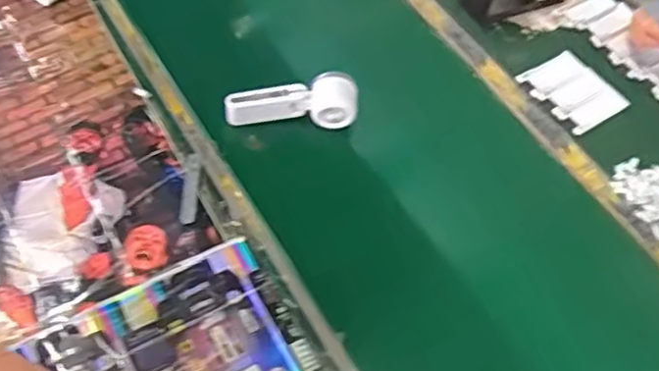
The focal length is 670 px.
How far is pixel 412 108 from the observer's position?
1.13m

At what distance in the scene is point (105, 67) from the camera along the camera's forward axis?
86.4 centimetres

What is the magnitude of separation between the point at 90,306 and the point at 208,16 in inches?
48.08

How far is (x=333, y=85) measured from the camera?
33.93 inches

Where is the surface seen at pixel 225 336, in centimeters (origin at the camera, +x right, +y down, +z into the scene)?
(-10.9, 15.7, 69.9)

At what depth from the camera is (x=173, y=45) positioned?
1.79 meters

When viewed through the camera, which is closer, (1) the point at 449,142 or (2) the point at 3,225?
(2) the point at 3,225

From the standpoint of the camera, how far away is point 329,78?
2.830ft

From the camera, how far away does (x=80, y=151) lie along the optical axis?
79.3 centimetres

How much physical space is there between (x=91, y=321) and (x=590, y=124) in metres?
0.69

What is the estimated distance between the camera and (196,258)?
74.0 cm

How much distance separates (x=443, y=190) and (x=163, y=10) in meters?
0.96

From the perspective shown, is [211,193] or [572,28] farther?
[572,28]

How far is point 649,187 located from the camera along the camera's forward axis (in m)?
0.89

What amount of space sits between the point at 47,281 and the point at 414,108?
0.66 meters

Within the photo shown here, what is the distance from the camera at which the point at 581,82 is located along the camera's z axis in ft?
3.18

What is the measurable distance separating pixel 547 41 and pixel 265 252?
551mm

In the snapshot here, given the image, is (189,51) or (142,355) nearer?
(142,355)

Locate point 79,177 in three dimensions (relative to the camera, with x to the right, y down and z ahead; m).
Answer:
(-0.295, -0.010, 0.774)

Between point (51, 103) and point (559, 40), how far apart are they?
0.73 metres

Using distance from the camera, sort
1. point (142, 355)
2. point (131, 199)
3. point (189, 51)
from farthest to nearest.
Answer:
point (189, 51)
point (131, 199)
point (142, 355)

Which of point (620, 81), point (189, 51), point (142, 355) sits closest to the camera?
point (142, 355)

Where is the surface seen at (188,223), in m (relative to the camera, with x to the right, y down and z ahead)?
(-0.162, 0.043, 0.762)
